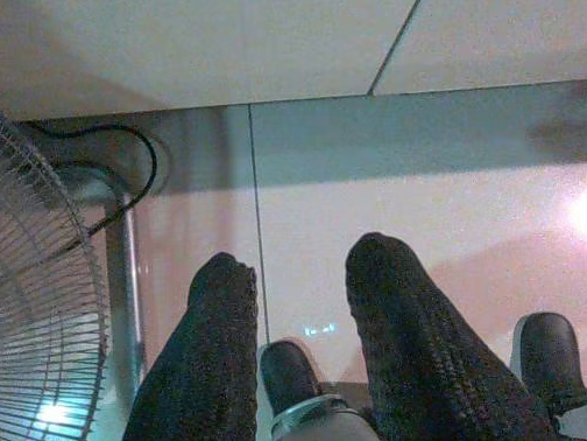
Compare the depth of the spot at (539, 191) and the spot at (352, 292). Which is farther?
the spot at (539, 191)
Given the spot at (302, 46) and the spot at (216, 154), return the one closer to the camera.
the spot at (302, 46)
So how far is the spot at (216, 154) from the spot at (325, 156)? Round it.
approx. 6 inches
